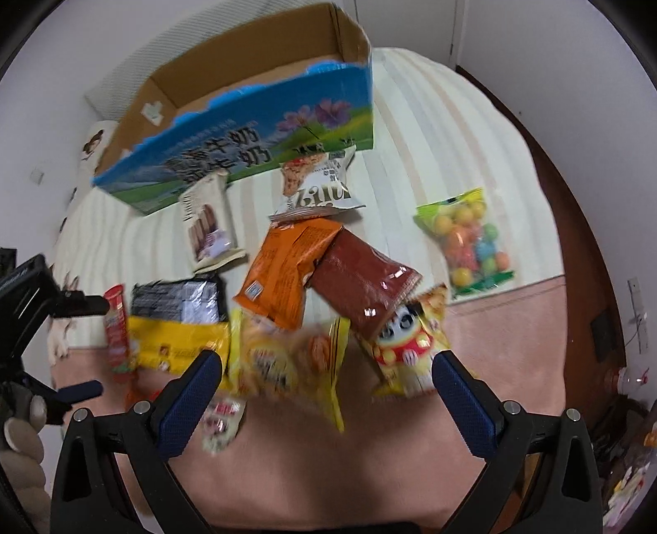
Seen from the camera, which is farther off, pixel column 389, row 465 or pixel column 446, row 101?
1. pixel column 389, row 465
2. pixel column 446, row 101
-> 2
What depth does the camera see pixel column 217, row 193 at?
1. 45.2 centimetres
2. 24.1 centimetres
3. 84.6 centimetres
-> 2
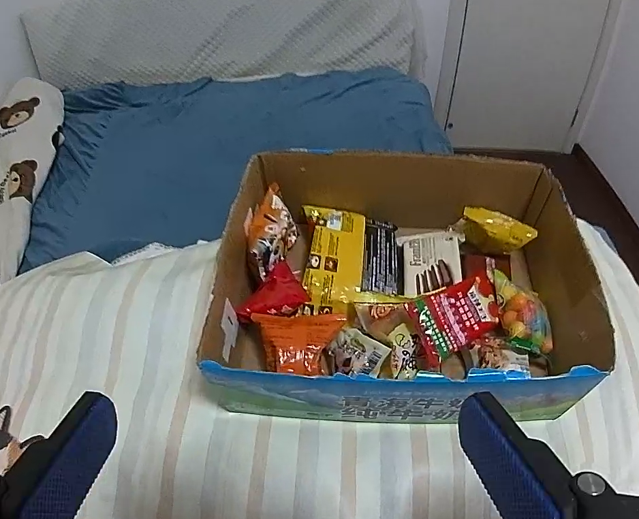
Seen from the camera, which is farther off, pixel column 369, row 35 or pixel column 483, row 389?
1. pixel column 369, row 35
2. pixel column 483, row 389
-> 1
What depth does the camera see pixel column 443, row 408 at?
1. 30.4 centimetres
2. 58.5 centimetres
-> 1
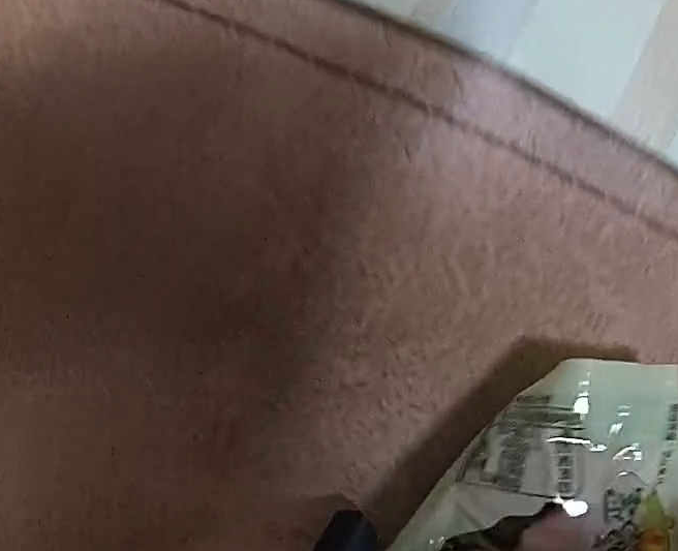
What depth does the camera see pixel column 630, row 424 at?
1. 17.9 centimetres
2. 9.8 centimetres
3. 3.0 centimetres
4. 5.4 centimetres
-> 2
